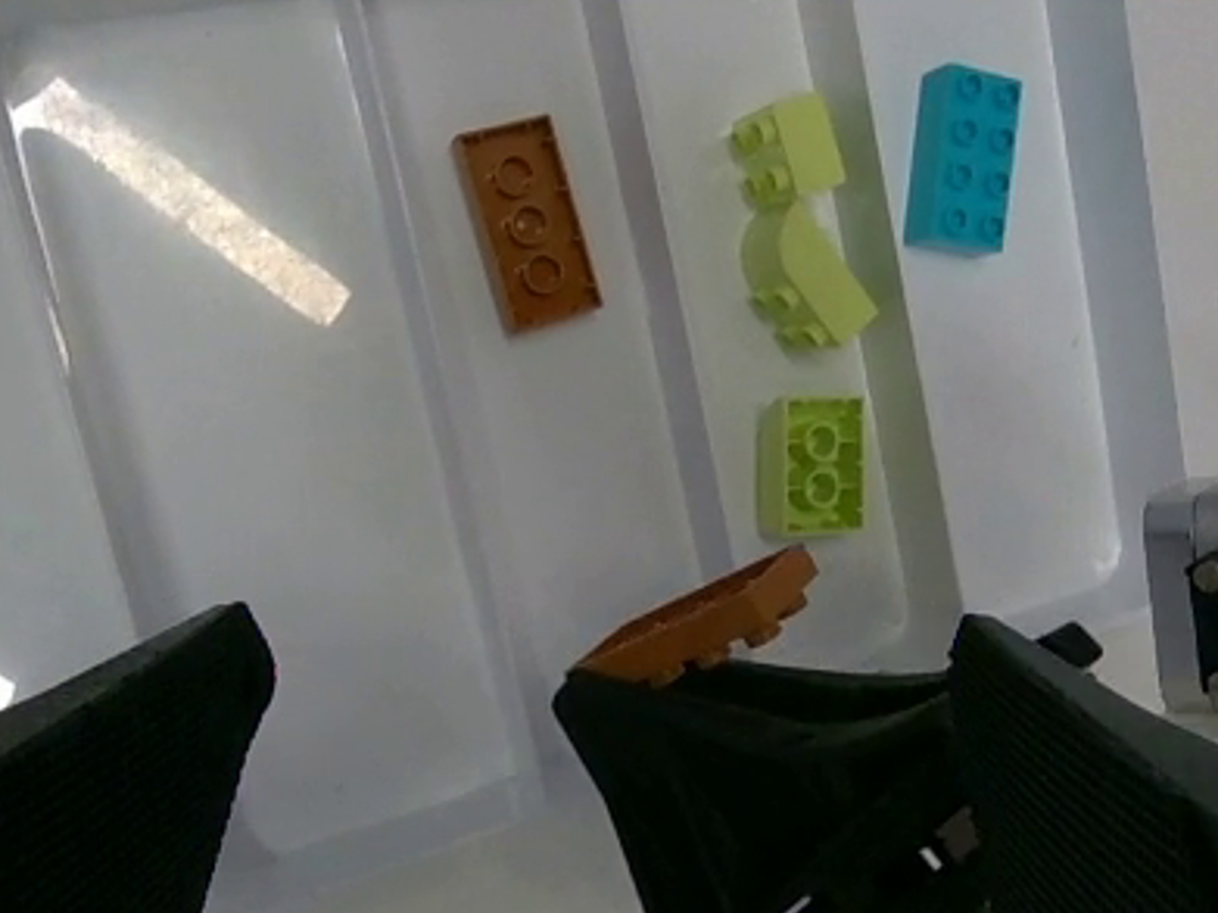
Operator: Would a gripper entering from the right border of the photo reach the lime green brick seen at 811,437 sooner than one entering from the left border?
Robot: yes
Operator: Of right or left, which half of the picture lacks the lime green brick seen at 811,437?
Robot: left
